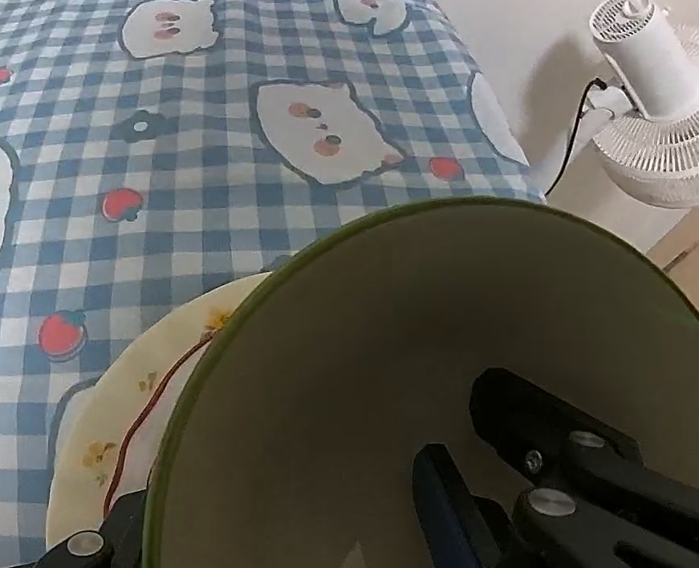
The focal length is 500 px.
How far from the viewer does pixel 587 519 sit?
0.191 feet

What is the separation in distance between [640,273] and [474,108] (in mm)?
274

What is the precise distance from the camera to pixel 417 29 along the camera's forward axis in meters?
0.374

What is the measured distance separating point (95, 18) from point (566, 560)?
1.445 feet

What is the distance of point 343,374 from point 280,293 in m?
0.033

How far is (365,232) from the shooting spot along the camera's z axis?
85mm

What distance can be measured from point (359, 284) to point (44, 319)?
176 mm

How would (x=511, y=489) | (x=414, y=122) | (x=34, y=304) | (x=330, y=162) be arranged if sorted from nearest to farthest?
1. (x=511, y=489)
2. (x=34, y=304)
3. (x=330, y=162)
4. (x=414, y=122)

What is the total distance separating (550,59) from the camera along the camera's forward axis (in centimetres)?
66.6

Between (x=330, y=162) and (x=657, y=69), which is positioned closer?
(x=330, y=162)

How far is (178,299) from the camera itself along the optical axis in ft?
0.704

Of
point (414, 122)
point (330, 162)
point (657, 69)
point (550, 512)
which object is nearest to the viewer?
point (550, 512)

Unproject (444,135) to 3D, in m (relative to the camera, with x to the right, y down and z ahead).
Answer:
(0.064, -0.099, 0.317)

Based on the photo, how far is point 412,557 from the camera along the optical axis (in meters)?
0.113

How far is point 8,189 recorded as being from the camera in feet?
0.742

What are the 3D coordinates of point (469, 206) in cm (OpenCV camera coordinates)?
(2.3, -1.5, 9.1)

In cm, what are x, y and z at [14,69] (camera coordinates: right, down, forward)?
(-24.2, -16.6, 27.8)

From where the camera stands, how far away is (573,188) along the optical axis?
3.203ft

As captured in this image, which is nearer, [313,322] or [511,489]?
[313,322]

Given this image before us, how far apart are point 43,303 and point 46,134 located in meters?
0.122

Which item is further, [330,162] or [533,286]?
[330,162]

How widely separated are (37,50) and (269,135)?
21.0 centimetres

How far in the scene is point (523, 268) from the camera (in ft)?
0.335
